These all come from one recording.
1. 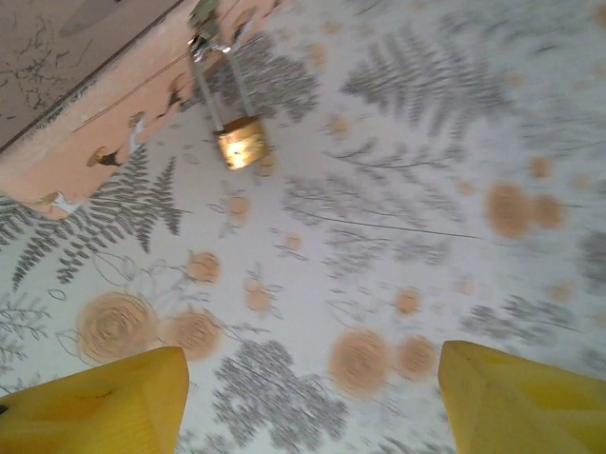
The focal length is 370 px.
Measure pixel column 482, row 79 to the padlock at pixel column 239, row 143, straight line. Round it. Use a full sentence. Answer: Measured in 3D, the distance from pixel column 482, row 79 to the padlock at pixel column 239, row 143 is 0.23 meters.
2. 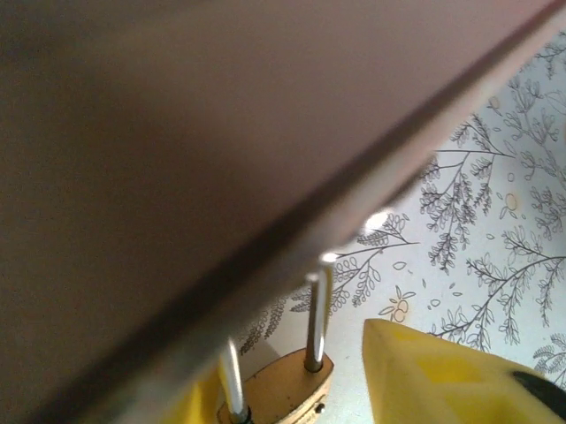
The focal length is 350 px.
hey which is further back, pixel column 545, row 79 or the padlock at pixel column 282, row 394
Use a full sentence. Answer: As for pixel column 545, row 79 and the padlock at pixel column 282, row 394, the farther away is pixel column 545, row 79.
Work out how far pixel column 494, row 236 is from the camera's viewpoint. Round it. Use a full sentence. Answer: The range from the camera to pixel column 494, row 236 is 0.16 meters.
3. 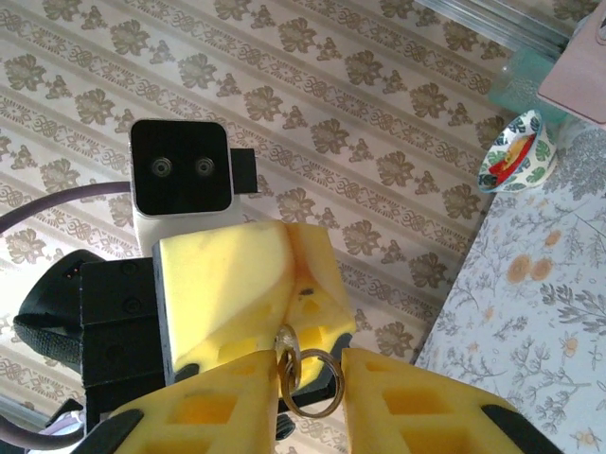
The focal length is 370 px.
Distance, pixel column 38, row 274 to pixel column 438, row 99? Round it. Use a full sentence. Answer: A string stretched from pixel column 38, row 274 to pixel column 438, row 99 would measure 0.80 meters.
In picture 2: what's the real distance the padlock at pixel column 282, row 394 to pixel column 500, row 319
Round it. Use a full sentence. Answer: The vector from the padlock at pixel column 282, row 394 to pixel column 500, row 319 has a length of 0.12 meters.
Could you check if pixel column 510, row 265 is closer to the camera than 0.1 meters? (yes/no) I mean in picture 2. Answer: no
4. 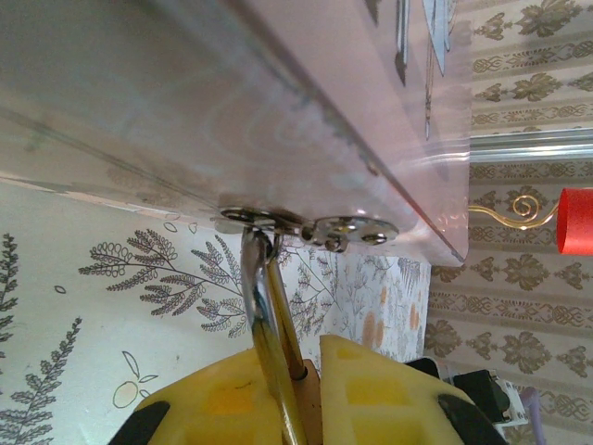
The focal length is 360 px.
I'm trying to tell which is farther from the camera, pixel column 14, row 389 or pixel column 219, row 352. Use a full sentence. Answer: Between pixel column 14, row 389 and pixel column 219, row 352, the more distant from the lens is pixel column 219, row 352.
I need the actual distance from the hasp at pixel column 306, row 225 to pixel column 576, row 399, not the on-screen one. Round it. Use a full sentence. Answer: The distance separating the hasp at pixel column 306, row 225 and pixel column 576, row 399 is roughly 0.69 meters.
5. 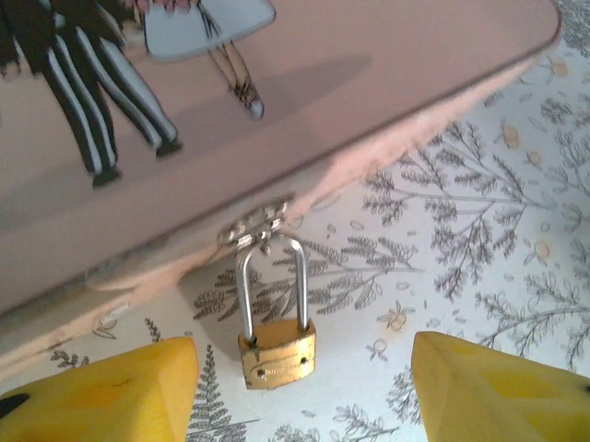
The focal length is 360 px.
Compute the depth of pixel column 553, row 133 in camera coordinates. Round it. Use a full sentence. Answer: Seen from the camera, pixel column 553, row 133 lies at a depth of 0.22 meters.
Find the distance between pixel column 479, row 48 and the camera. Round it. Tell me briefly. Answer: Pixel column 479, row 48 is at a depth of 0.11 meters.
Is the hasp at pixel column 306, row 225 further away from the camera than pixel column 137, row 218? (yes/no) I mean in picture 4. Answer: no
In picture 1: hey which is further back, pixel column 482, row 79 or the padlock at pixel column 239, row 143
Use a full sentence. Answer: Of pixel column 482, row 79 and the padlock at pixel column 239, row 143, the more remote from the camera is pixel column 482, row 79.
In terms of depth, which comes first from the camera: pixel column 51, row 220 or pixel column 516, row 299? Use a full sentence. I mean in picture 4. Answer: Checking pixel column 51, row 220 against pixel column 516, row 299, the one with less depth is pixel column 51, row 220.
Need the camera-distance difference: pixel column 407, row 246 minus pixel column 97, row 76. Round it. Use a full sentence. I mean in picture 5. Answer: Behind pixel column 97, row 76, at a greater camera distance, sits pixel column 407, row 246, by 0.10 meters.
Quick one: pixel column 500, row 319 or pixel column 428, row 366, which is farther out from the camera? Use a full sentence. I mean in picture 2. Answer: From the camera's viewpoint, the farther of pixel column 428, row 366 and pixel column 500, row 319 is pixel column 500, row 319.
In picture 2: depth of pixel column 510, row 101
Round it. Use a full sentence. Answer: Along the camera's viewing axis, pixel column 510, row 101 is 0.19 meters out.
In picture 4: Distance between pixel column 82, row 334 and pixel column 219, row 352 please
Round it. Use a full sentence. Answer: Between pixel column 82, row 334 and pixel column 219, row 352, the distance is 0.06 meters.
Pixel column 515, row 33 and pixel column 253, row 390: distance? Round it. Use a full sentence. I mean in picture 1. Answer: Pixel column 515, row 33 and pixel column 253, row 390 sit about 0.38 meters from each other.
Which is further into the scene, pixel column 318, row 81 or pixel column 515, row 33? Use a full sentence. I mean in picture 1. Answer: Between pixel column 318, row 81 and pixel column 515, row 33, the one lying at greater depth is pixel column 515, row 33.
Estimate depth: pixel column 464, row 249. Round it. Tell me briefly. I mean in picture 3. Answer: Pixel column 464, row 249 sits 0.68 meters from the camera.
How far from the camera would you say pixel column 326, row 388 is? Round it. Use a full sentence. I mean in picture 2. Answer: The range from the camera to pixel column 326, row 388 is 0.09 meters.
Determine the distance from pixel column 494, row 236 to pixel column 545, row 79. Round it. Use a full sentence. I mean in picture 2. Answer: The distance separating pixel column 494, row 236 and pixel column 545, row 79 is roughly 0.12 meters.
